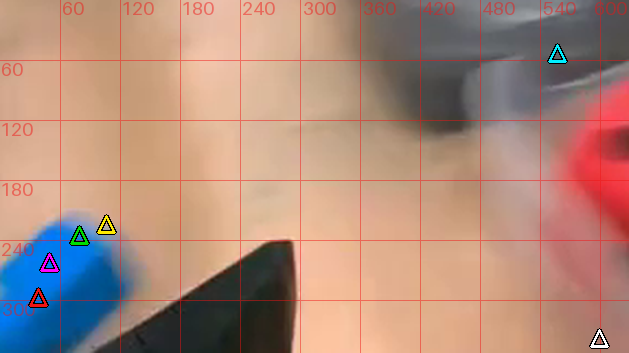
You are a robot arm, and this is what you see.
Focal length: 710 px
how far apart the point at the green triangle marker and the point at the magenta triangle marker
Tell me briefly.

~0.6 in

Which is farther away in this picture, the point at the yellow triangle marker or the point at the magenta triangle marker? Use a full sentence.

The more distant is the point at the yellow triangle marker.

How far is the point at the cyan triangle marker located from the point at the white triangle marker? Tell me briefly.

My estimate is 5.8 in.

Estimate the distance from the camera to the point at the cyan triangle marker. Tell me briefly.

Somewhere near 12.8 in.

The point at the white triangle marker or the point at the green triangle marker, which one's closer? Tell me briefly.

The point at the white triangle marker sits closer.

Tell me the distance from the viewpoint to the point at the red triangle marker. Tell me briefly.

About 11.0 in from the camera.

